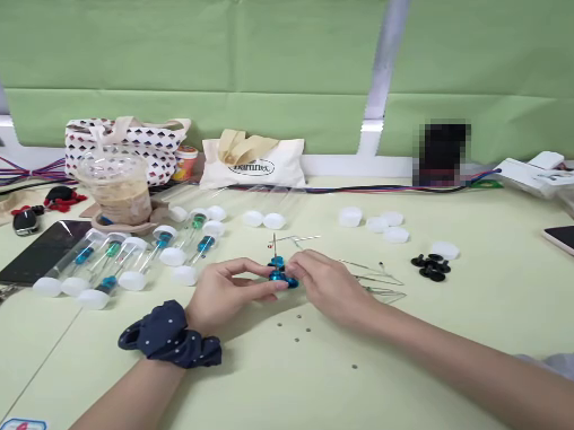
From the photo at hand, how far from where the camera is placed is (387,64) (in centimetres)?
64.1

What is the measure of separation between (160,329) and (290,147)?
0.480m

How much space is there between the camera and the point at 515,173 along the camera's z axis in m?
0.668

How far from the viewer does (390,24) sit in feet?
1.934

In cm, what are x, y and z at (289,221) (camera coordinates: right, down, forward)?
(0.1, 1.4, 60.6)

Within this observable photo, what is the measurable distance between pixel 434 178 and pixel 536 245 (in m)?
0.238

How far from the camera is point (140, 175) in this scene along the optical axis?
52.1 centimetres

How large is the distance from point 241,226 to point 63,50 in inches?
20.68

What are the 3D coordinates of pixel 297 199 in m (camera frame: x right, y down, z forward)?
(0.017, -0.040, 0.663)

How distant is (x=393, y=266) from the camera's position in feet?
1.721

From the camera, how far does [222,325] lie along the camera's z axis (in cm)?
39.3

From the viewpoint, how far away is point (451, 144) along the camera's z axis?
2.289 feet

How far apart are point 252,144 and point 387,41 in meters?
0.333

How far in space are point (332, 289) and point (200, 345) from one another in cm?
14.8

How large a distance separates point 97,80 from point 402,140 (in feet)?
1.969

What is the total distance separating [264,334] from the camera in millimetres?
421

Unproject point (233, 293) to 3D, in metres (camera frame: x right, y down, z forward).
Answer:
(-0.059, 0.111, 0.396)

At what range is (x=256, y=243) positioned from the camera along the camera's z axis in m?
0.554
